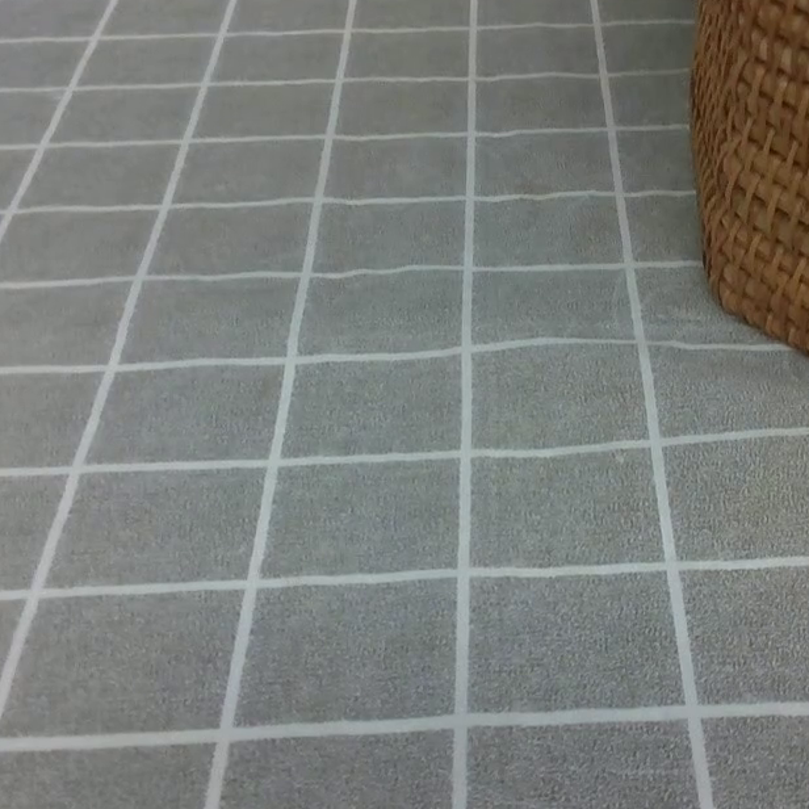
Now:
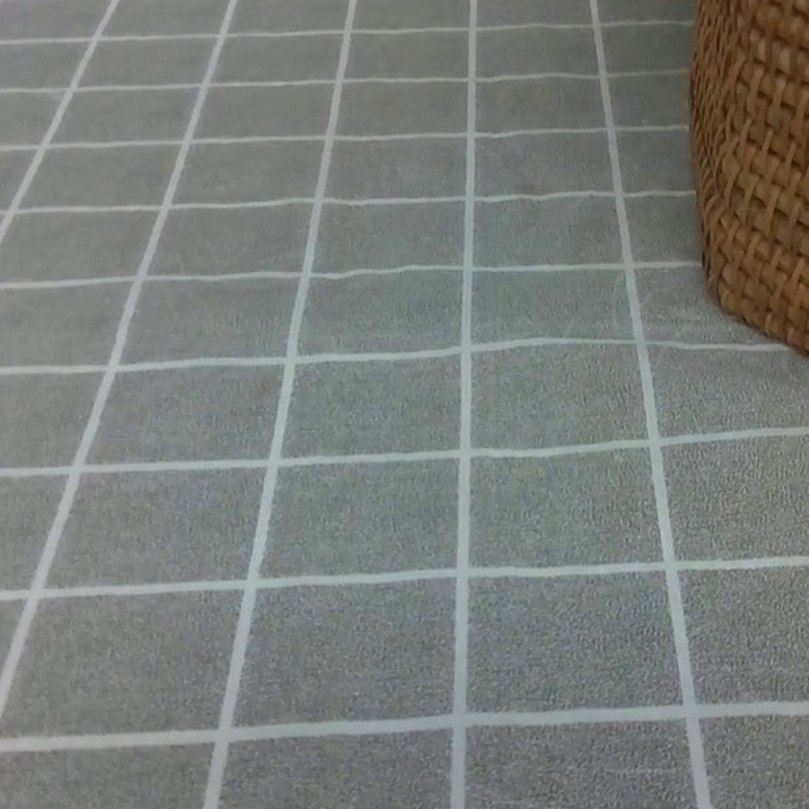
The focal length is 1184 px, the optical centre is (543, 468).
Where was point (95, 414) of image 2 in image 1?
[94, 414]
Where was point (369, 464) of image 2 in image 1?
[370, 464]
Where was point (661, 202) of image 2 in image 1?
[662, 202]
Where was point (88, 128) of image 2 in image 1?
[87, 127]
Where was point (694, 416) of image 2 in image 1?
[695, 417]
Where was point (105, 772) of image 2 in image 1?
[106, 773]
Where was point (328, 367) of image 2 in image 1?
[329, 367]
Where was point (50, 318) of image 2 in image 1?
[50, 317]
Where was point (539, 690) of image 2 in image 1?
[540, 690]
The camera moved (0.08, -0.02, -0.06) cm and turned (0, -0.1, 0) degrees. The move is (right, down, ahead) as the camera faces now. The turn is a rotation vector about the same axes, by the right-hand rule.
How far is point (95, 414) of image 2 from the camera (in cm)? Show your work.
In image 1: (94, 414)
Lens distortion: small
With the camera's turn undone = (94, 414) rotated by (0, 0.1, 0) degrees = (96, 414)
Parallax in x = 96 − 95 = 1 px, too small to triangulate
Depth by eye ≈ 32.4 cm
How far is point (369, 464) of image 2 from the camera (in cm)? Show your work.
In image 1: (370, 464)
Lens distortion: small
With the camera's turn undone = (370, 464) rotated by (0, 0.1, 0) degrees = (372, 464)
Parallax in x = 372 − 369 = 3 px, too small to triangulate
Depth by eye ≈ 30.8 cm
